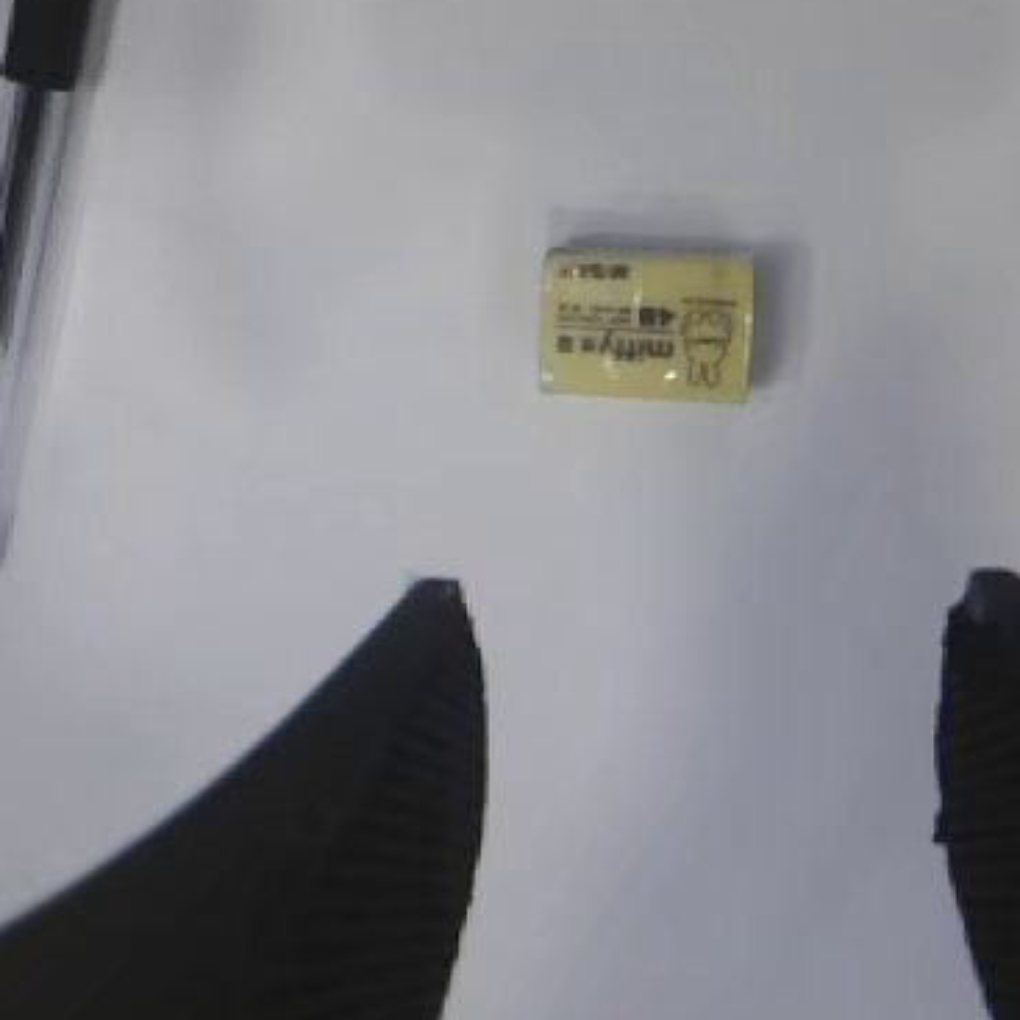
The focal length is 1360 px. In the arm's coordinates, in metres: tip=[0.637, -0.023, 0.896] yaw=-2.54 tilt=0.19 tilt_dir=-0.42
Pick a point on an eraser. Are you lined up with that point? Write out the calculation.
Eraser: pixel (648, 323)
Spot straight below the gripper: (749, 350)
Error right in the image ≈ -0.015 m
Error up in the image ≈ 0.004 m
Image right, in the arm's axes = (cos(yaw), sin(yaw)) = (cos(-2.54), sin(-2.54)) = (-0.824, -0.566)
Image up, in the arm's axes = (-sin(yaw), cos(yaw)) = (0.566, -0.824)
Move = error right × image right + error up × image up = -0.015 × (-0.824, -0.566) + 0.004 × (0.566, -0.824) = (0.015, 0.005) m
New position = tip + move = (0.637, -0.023) + (0.015, 0.005) = (0.652, -0.018) m
Distance to move = √(0.015² + 0.005²) = 0.016 m
Lined up (within 0.02 m)? 0.016 < 0.02, so yes
